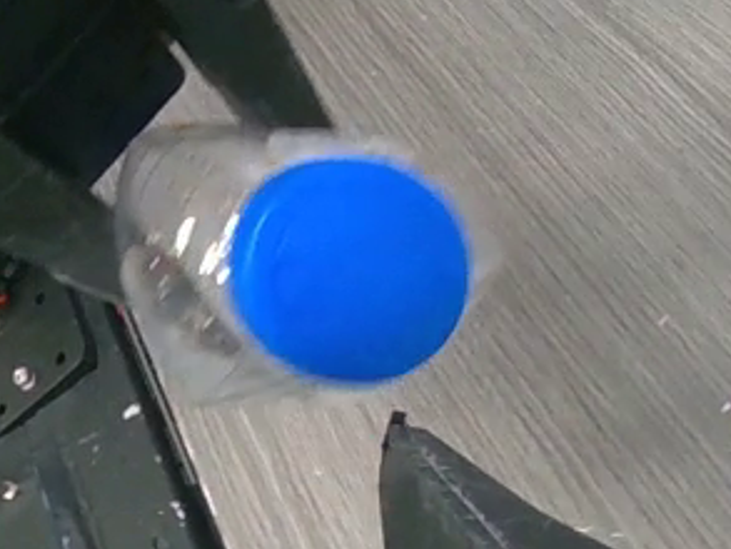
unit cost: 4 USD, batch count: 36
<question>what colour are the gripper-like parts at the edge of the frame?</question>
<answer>They're black or very dark grey.</answer>
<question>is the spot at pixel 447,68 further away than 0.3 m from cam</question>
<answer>yes</answer>
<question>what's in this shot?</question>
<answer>A clear plastic bottle seen from the cap end, with dark gripper or machine parts around it and a wood-grain surface below.</answer>
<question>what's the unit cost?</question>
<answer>The unit cost is 4 USD.</answer>
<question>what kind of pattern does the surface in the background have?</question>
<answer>streaky wood grain</answer>
